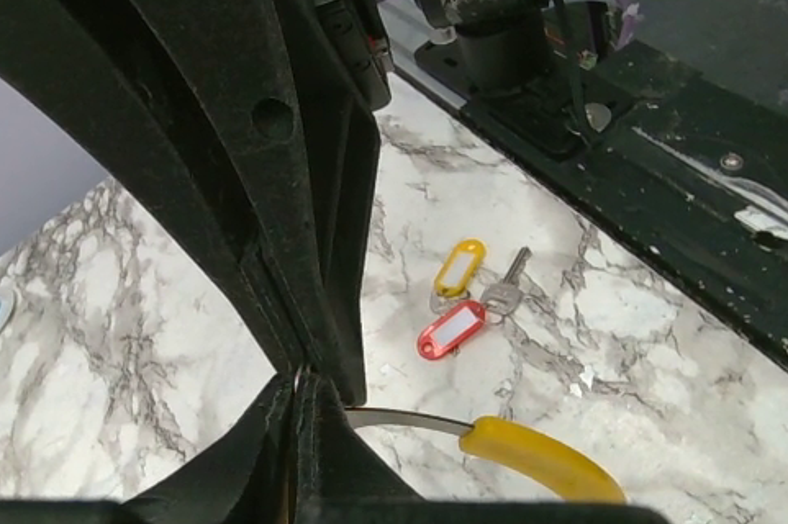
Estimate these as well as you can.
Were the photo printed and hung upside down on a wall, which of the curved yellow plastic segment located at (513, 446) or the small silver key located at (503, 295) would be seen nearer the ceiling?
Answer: the curved yellow plastic segment
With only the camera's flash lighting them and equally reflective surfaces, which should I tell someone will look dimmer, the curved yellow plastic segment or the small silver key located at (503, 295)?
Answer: the small silver key
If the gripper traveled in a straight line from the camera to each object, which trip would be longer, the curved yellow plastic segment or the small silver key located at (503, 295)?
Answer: the small silver key
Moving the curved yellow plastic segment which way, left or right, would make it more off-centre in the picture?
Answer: right
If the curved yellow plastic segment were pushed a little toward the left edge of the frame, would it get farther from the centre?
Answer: no
